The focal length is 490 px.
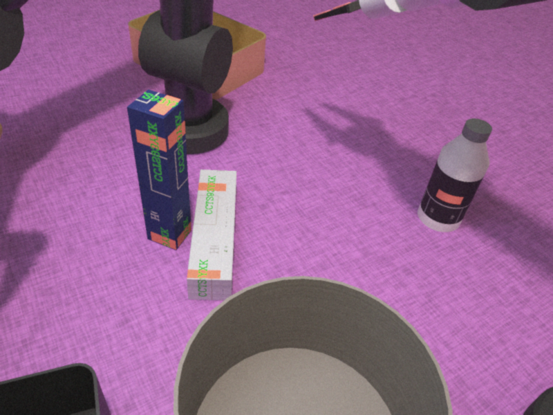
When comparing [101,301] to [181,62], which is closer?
[101,301]

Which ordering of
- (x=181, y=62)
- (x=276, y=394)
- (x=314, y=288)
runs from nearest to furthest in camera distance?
(x=314, y=288), (x=276, y=394), (x=181, y=62)

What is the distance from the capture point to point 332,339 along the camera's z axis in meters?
0.478

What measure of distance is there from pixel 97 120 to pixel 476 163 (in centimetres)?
54.6

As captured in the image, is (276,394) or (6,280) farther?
(6,280)

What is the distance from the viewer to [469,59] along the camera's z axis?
1003 mm

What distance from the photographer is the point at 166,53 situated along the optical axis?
2.047 feet

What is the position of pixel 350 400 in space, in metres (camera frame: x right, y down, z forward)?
(0.070, 0.183, 0.465)

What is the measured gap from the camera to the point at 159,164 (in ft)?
1.628

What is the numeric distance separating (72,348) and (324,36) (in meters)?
0.794

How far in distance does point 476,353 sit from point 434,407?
16.6cm

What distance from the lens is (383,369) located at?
45.1 cm

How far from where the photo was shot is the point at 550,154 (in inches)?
30.94

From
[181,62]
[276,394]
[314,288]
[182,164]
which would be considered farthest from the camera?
[181,62]

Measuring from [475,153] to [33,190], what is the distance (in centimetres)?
54.9

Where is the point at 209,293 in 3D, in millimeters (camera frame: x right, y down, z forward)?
(-72, 93, 529)

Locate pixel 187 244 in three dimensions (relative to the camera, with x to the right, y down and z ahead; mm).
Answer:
(-107, 45, 592)

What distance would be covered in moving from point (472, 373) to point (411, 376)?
0.412 feet

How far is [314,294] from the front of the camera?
44.0 cm

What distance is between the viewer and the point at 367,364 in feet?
1.539

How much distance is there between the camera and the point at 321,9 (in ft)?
3.688

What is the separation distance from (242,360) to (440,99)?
618 mm

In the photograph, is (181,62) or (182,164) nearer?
(182,164)
